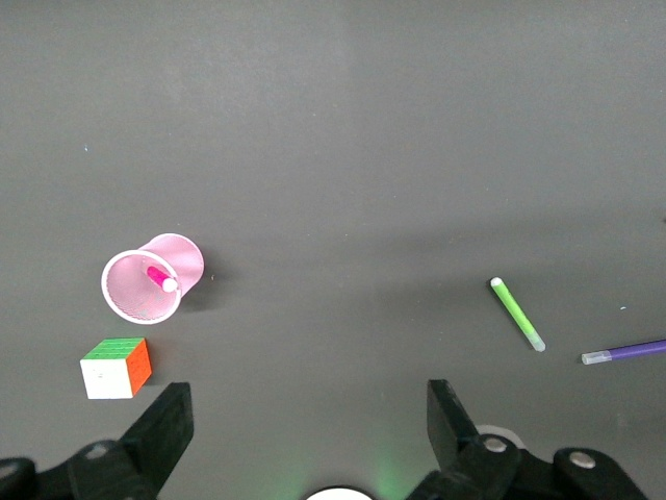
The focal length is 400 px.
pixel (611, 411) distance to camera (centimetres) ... 61
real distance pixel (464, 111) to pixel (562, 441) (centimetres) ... 52
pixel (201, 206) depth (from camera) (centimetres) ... 52
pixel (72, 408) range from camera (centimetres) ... 61
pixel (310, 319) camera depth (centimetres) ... 57
